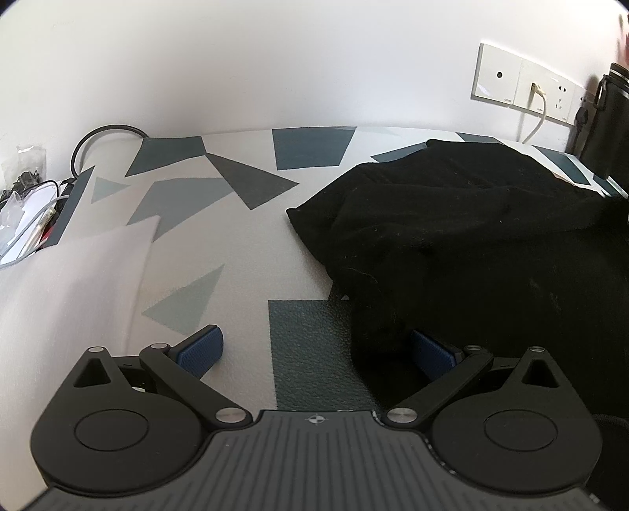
[request] closer to camera: the spot at pixel column 336, row 265 or the spot at pixel column 274, row 30?
[reply] the spot at pixel column 336, row 265
[request] Compared with the spot at pixel column 341, row 208, is the spot at pixel column 375, row 250 farther from the camera? Write 1 for yes and 0 for no.
[reply] 0
[request] Estimate depth: the spot at pixel column 215, row 114. Give it in millimeters.
[reply] 324 mm
[request] What distance separates the spot at pixel column 341, row 192 from the camera (millimeters)?
[reply] 217 mm
[request] is the spot at pixel column 232, row 35 closer than 200 mm to the camera
Write 1 for yes and 0 for no.
[reply] 0
